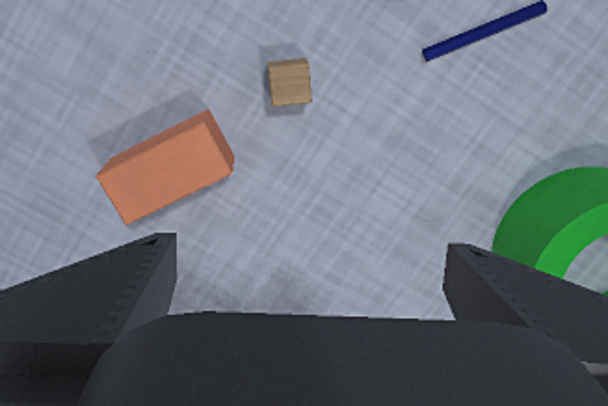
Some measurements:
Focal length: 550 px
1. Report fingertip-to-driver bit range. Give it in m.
about 0.229 metres
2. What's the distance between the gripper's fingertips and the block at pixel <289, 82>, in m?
about 0.179 metres
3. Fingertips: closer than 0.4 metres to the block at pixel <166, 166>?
yes
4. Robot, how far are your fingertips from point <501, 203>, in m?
about 0.255 metres
